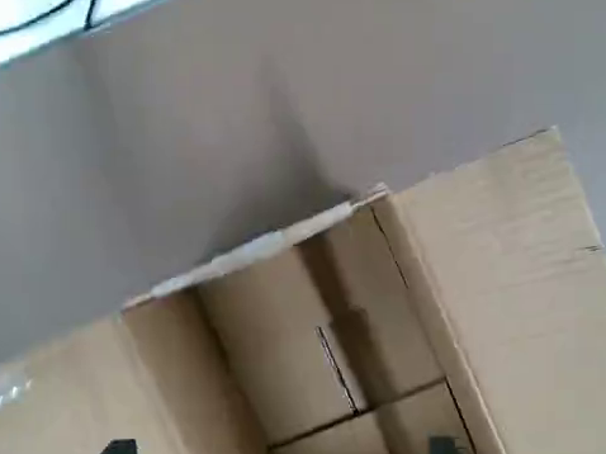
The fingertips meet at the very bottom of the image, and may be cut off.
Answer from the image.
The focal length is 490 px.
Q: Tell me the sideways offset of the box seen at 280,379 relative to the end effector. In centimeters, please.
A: 3.3 centimeters to the left.
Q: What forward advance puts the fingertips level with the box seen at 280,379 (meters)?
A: 0.413 meters or so.
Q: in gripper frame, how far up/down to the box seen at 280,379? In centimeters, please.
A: It's 12.6 centimeters down.
